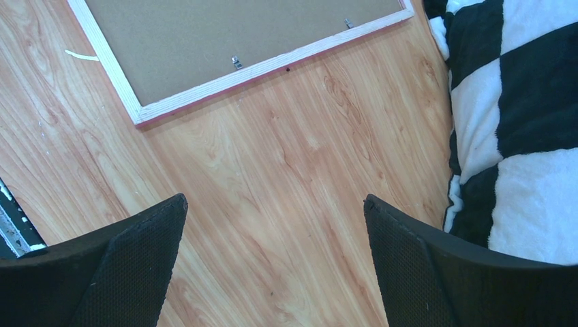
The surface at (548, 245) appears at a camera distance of 11.8 inches.
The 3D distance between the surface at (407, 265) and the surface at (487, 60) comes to 16.7 inches.
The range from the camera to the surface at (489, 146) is 15.4 inches.
